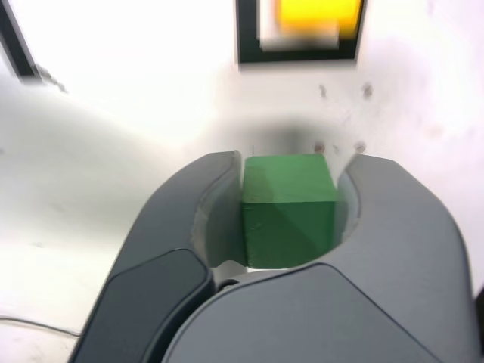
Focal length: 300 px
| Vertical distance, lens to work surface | 25.6 centimetres. |
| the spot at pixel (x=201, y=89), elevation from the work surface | 0.0 centimetres. |
